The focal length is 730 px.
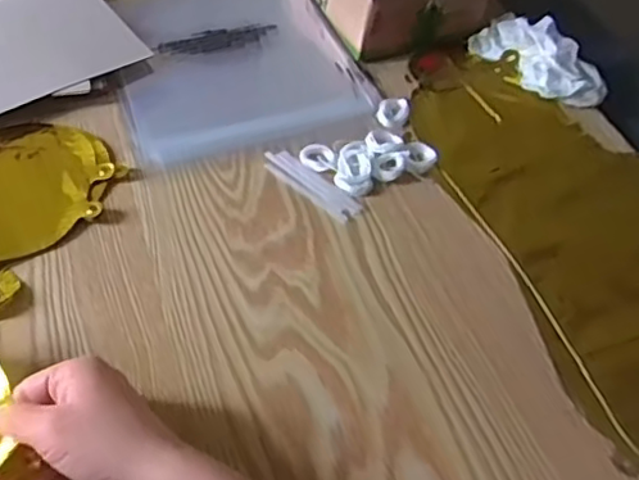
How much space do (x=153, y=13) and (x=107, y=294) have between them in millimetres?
332

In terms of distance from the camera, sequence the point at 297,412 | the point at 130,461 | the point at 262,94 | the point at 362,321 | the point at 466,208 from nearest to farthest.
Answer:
the point at 130,461 < the point at 297,412 < the point at 362,321 < the point at 466,208 < the point at 262,94

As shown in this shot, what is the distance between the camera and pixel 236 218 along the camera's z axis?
0.549 meters

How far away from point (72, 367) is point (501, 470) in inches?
10.10

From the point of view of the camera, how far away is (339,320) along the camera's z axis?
50.9cm

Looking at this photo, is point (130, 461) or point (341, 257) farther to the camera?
point (341, 257)

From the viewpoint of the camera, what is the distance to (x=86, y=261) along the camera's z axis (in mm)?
507

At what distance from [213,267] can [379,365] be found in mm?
129

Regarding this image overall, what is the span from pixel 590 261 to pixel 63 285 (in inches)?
15.13

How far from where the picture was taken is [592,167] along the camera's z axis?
631 millimetres

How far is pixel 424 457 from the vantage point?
46.3cm

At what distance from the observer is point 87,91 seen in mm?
593

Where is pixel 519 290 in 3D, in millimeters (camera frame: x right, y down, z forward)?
(133, 33, 540)

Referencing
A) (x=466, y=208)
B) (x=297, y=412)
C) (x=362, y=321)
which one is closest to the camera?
(x=297, y=412)

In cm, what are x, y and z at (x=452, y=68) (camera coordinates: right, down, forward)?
(11.6, -15.7, 67.9)

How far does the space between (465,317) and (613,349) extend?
0.350 feet

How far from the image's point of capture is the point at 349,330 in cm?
50.6

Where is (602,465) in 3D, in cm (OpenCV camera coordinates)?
(16.0, 12.9, 47.8)

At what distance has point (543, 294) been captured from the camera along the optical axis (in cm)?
55.1

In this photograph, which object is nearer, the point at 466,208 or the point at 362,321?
the point at 362,321

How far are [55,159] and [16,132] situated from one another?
0.182ft

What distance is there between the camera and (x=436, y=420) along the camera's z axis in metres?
0.477
